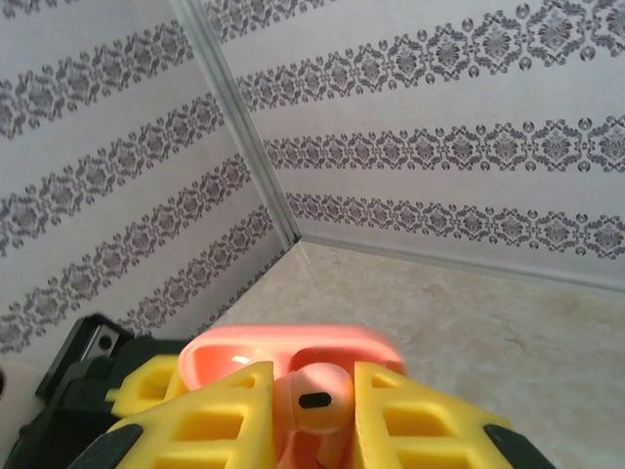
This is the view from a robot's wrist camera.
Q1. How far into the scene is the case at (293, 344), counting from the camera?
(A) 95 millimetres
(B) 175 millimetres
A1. A

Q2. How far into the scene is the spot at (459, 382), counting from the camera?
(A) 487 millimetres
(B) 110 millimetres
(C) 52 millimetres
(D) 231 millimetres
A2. A

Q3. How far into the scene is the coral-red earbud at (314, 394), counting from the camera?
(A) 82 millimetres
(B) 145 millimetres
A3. A

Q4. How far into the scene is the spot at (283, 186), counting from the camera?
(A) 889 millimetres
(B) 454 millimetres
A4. A

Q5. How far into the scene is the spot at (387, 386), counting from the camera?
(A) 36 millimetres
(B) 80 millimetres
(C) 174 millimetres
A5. B

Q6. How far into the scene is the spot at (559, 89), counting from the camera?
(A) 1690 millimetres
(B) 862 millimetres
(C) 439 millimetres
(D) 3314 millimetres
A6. C

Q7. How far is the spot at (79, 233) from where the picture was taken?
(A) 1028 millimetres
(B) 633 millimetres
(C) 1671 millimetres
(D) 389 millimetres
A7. B

